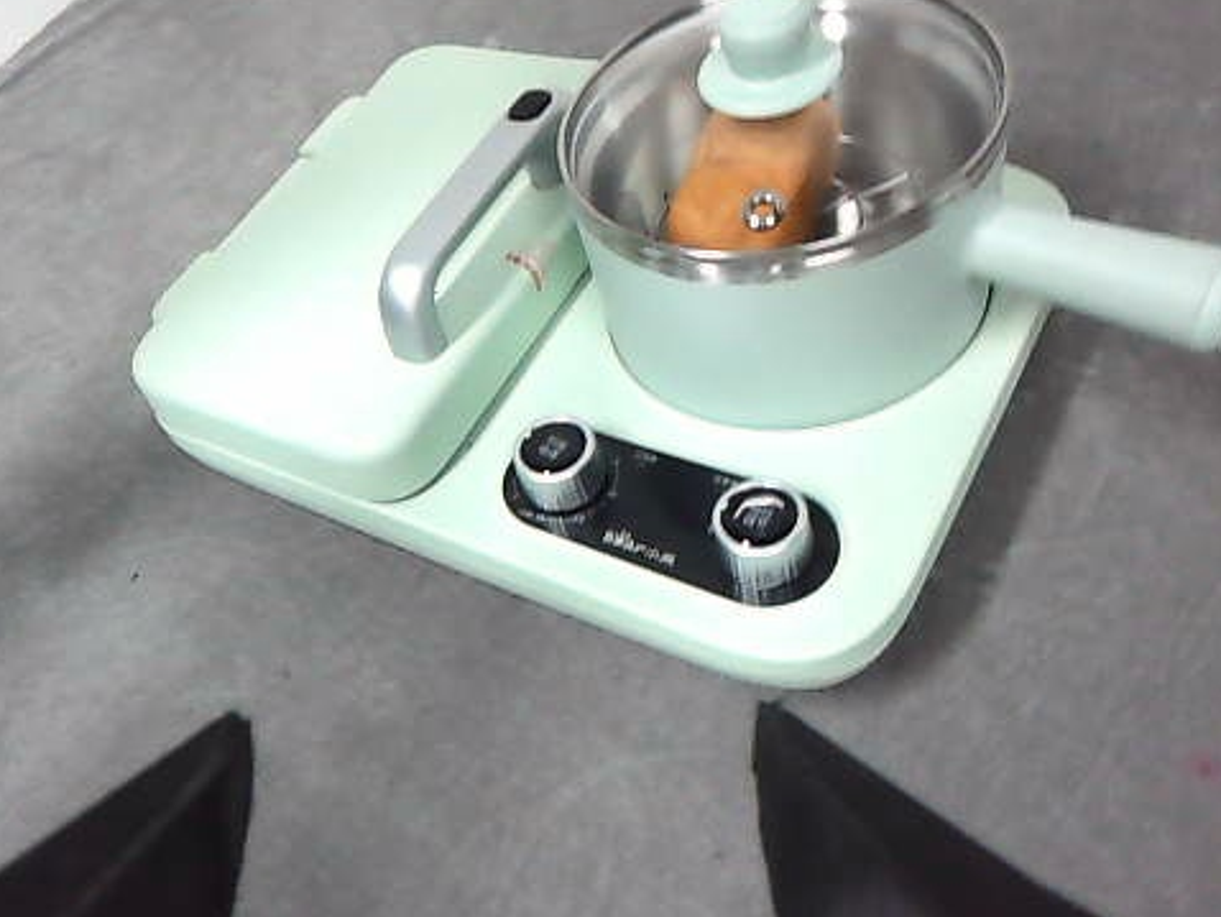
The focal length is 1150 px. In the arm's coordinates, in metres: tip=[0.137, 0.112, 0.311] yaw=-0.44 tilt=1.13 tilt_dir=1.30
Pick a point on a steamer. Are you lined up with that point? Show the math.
Steamer: at (808, 335)
Going straight down, the gripper lands: below the image
Offset right in the image ≈ 0.051 m
Offset up in the image ≈ 0.242 m
Image right, in the arm's axes = (cos(yaw), sin(yaw)) = (cos(-0.44), sin(-0.44)) = (0.905, -0.426)
Image up, in the arm's axes = (-sin(yaw), cos(yaw)) = (0.426, 0.905)
Move = offset right × image right + offset up × image up = 0.051 × (0.905, -0.426) + 0.242 × (0.426, 0.905) = (0.149, 0.197) m
New position = tip + move = (0.137, 0.112) + (0.149, 0.197) = (0.286, 0.309) m
Distance to move = √(0.149² + 0.197²) = 0.247 m
Lined up (within 0.02 m)? 0.247 ≥ 0.02, so no
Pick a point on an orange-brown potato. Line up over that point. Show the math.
Orange-brown potato: at (731, 182)
Going straight down, the gripper lands: below the image
Offset right in the image ≈ 0.037 m
Offset up in the image ≈ 0.296 m
Image right, in the arm's axes = (cos(yaw), sin(yaw)) = (cos(-0.44), sin(-0.44)) = (0.905, -0.426)
Image up, in the arm's axes = (-sin(yaw), cos(yaw)) = (0.426, 0.905)
Move = offset right × image right + offset up × image up = 0.037 × (0.905, -0.426) + 0.296 × (0.426, 0.905) = (0.160, 0.252) m
New position = tip + move = (0.137, 0.112) + (0.160, 0.252) = (0.297, 0.364) m
Distance to move = √(0.160² + 0.252²) = 0.299 m
Lined up already (within 0.02 m)? 0.299 ≥ 0.02, so no
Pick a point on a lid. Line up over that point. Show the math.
Lid: at (908, 83)
Going straight down, the gripper lands: below the image
Offset right in the image ≈ 0.107 m
Offset up in the image ≈ 0.340 m
Image right, in the arm's axes = (cos(yaw), sin(yaw)) = (cos(-0.44), sin(-0.44)) = (0.905, -0.426)
Image up, in the arm's axes = (-sin(yaw), cos(yaw)) = (0.426, 0.905)
Move = offset right × image right + offset up × image up = 0.107 × (0.905, -0.426) + 0.340 × (0.426, 0.905) = (0.242, 0.262) m
New position = tip + move = (0.137, 0.112) + (0.242, 0.262) = (0.379, 0.374) m
Distance to move = √(0.242² + 0.262²) = 0.357 m
Lined up already (within 0.02 m)? 0.357 ≥ 0.02, so no
